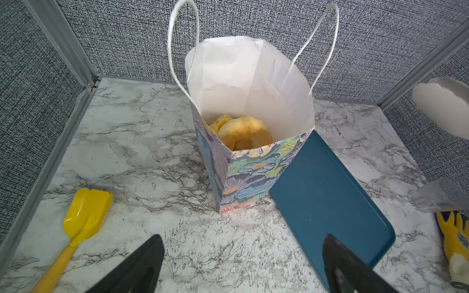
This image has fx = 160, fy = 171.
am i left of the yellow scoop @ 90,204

no

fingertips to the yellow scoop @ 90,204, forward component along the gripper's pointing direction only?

approx. 0.192 meters

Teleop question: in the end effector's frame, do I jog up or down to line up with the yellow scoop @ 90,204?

down

